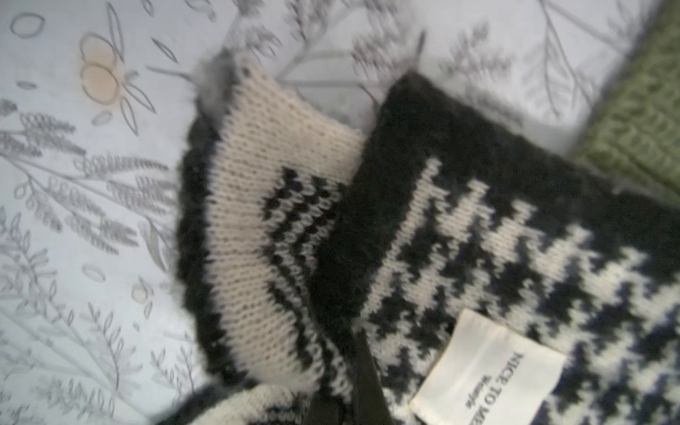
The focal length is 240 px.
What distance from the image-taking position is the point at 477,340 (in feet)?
0.309

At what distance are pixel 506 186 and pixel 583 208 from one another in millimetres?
28

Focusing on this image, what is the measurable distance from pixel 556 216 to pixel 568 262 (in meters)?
0.017

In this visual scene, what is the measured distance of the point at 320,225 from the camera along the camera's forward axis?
0.280 feet

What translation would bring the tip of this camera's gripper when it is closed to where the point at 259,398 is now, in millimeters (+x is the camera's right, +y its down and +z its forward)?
(-35, 21, 3)

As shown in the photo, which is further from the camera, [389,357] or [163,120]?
[389,357]

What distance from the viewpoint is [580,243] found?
0.278ft

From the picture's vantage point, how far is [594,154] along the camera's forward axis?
0.263 feet

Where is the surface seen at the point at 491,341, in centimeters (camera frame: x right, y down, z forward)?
(5.8, 4.7, 9.4)

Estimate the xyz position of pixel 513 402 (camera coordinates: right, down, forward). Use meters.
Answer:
(0.070, 0.073, 0.098)

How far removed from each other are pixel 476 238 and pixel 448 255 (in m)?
0.011

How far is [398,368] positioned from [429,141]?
8.3 centimetres

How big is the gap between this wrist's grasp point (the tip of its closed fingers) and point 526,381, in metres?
0.075

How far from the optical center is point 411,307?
9.2 centimetres

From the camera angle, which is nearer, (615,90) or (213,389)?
(615,90)

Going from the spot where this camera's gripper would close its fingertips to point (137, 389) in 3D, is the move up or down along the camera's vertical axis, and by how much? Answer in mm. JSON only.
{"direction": "down", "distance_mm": 18}

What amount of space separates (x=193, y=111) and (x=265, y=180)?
0.028m

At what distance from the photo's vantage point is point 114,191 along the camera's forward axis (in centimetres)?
7.9

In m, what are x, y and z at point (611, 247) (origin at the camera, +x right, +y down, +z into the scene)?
(0.096, 0.012, 0.085)

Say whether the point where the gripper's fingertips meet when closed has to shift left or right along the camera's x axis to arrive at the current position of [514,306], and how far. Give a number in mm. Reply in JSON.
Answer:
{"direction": "right", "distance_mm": 65}

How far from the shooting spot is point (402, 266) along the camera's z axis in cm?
8.7

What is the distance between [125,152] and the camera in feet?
0.249

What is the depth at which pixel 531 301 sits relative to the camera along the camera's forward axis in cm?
9.0

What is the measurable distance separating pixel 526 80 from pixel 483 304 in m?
0.074
